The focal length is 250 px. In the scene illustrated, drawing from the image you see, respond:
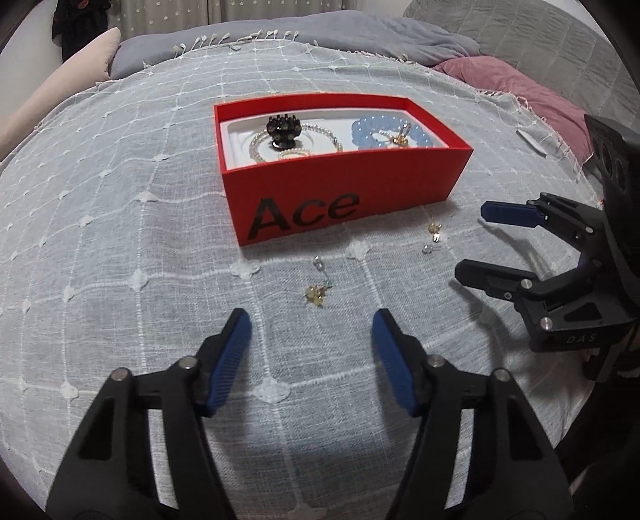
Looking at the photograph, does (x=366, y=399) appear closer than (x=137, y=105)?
Yes

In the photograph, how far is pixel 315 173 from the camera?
4.78 inches

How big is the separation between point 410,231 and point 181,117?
0.292 metres

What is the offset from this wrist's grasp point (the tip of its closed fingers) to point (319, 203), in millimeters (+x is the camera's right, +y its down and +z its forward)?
(6, -63, 11)

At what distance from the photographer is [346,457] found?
85mm

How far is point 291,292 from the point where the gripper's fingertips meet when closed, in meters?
0.016

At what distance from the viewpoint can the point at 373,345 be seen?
0.392 ft

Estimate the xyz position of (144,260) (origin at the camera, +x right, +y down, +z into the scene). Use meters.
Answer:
(-0.105, 0.005, 0.132)

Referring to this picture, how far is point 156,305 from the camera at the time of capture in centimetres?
11.9

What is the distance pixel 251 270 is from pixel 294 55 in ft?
2.067

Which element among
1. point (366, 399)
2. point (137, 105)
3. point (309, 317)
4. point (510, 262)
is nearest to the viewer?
point (366, 399)

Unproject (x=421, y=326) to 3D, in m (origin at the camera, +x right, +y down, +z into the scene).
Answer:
(0.064, 0.042, 0.125)

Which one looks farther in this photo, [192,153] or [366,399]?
[192,153]

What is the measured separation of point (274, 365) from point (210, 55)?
0.746 meters

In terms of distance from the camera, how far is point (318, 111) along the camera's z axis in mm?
175

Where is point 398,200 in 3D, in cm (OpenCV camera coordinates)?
(6.4, -3.7, 16.6)

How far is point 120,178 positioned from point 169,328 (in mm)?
165

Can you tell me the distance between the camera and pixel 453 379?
63 mm

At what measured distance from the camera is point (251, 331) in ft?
0.385

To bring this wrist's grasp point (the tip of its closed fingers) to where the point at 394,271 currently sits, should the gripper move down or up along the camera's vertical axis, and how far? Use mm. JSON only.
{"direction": "up", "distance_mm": 23}

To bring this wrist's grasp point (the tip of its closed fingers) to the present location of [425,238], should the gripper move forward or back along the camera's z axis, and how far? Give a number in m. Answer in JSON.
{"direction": "forward", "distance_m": 0.034}

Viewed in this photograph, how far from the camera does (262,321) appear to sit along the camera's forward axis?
4.83 inches

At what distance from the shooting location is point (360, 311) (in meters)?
0.130

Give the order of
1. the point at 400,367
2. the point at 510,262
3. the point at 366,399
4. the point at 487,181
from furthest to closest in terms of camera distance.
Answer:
the point at 487,181 > the point at 510,262 > the point at 366,399 > the point at 400,367

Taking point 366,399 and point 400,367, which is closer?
point 400,367

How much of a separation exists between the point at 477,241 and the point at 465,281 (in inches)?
2.42

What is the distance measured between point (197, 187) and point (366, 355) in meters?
0.167
